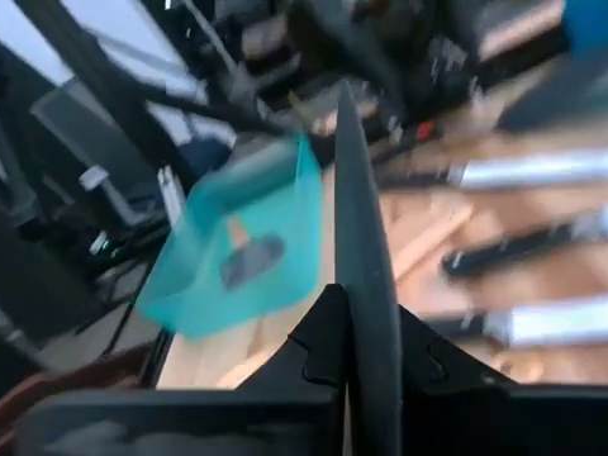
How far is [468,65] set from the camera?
1.787 feet

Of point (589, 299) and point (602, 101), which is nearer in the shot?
point (589, 299)

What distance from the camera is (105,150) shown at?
83.56 inches

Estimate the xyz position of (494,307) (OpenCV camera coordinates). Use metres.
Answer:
(0.137, 0.057, 0.289)

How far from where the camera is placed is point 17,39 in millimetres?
2451

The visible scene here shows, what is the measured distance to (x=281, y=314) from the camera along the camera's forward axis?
1.324ft

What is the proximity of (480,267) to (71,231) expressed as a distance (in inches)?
25.19

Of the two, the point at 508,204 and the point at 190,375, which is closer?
the point at 508,204

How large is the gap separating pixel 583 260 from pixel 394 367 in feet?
0.934

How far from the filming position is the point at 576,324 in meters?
0.242

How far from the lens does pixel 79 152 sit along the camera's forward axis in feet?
6.687

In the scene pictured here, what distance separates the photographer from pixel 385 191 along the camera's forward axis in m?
0.470

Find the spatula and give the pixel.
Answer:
(348, 190)

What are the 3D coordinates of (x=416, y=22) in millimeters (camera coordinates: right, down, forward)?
(131, -240, 472)

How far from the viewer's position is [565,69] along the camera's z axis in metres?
0.401

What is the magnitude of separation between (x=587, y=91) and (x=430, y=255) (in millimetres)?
254

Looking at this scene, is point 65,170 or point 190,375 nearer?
point 190,375

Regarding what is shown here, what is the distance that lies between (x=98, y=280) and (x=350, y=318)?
758 millimetres
